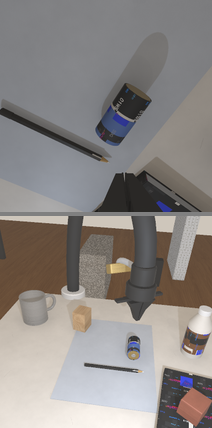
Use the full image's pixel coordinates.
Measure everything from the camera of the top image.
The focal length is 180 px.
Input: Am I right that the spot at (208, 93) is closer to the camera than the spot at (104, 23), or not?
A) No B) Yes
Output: A
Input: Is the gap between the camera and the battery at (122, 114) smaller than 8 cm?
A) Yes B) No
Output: B
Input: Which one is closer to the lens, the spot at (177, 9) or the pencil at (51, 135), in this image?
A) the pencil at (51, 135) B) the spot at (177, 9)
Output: B
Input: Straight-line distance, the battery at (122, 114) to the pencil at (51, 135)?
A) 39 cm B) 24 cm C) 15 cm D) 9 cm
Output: D
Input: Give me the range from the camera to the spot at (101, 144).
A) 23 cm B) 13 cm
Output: A
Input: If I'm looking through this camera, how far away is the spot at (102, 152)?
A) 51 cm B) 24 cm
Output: B
